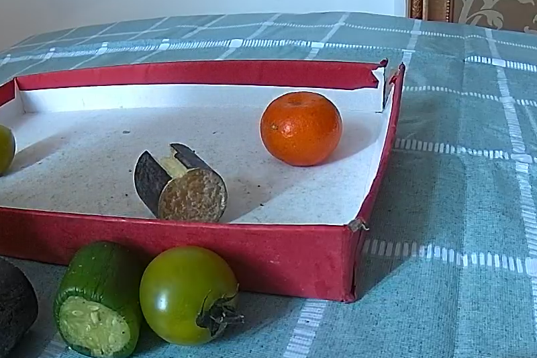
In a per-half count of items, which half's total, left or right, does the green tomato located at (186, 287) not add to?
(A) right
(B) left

A

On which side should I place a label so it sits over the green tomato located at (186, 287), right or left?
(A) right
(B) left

B

